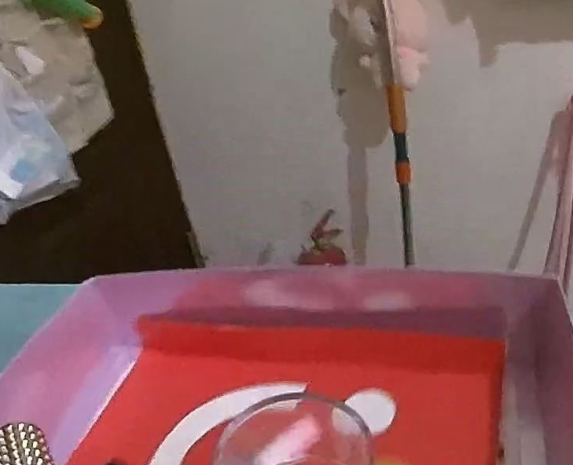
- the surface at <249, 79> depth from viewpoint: 1.195 m
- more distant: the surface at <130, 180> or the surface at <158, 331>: the surface at <130, 180>
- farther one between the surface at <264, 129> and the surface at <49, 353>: the surface at <264, 129>
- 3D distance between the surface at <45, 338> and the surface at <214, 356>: 0.119 m
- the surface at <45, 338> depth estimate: 0.287 m
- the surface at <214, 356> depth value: 0.324 m
